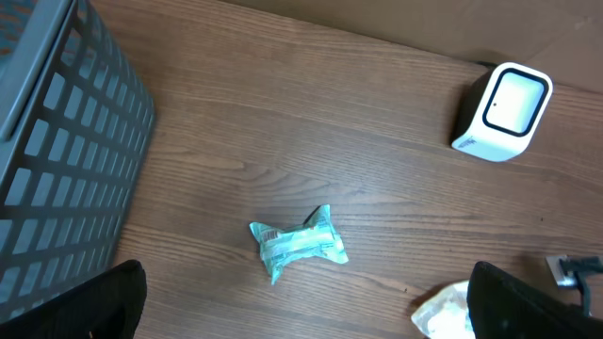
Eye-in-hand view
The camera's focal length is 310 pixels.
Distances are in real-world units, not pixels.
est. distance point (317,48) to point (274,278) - 0.360 m
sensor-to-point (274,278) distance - 0.412 m
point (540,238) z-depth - 0.477 m
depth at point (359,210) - 0.463 m
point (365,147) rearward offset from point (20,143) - 0.275 m
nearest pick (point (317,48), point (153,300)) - point (153,300)
